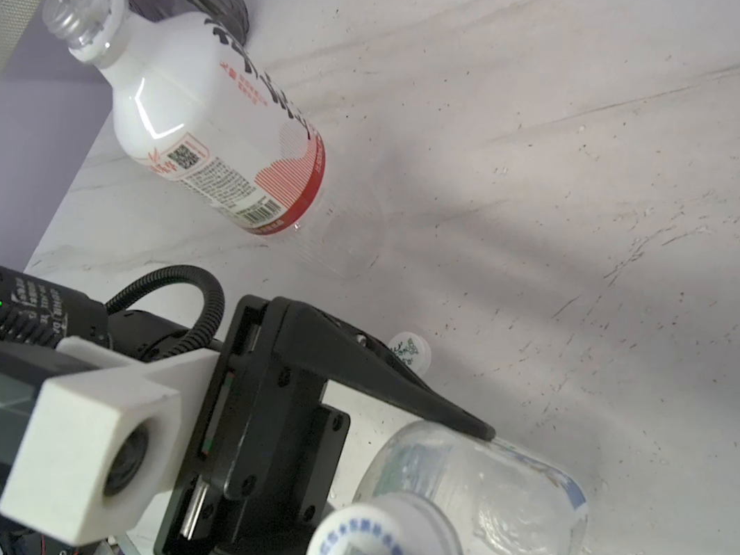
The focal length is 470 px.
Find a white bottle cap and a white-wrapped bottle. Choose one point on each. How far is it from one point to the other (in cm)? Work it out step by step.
White bottle cap: at (381, 541), depth ≈ 9.8 cm
White-wrapped bottle: at (206, 121), depth ≈ 20.9 cm
Offset in the image plane ≈ 14.9 cm
Depth offset = 20.9 - 9.8 = 11.1 cm
Distance = √(offset in the image plane² + depth offset²) = √(14.9² + 11.1²) = 18.6 cm
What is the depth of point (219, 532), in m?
0.185
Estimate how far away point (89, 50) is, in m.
0.190
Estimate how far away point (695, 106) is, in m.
0.286
